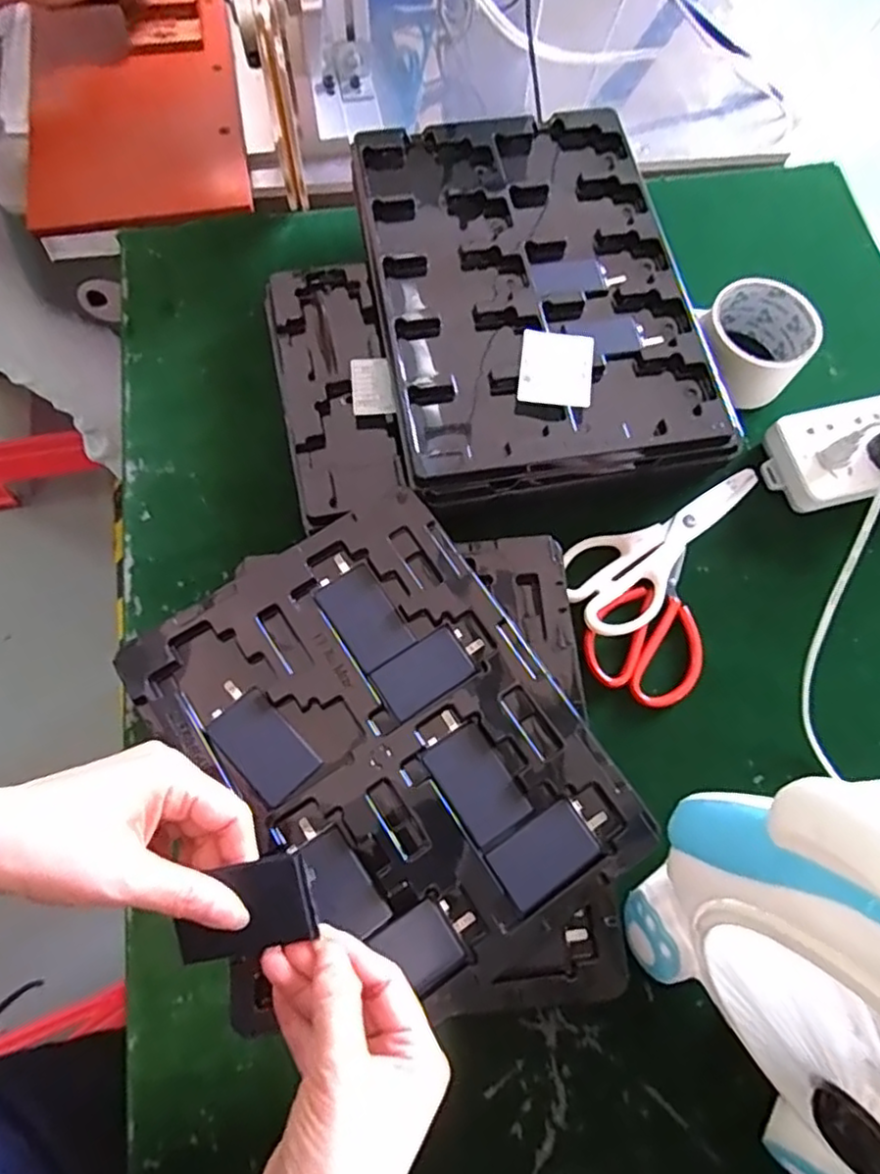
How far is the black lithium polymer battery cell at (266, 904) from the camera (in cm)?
30.2
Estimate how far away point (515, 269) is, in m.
0.50
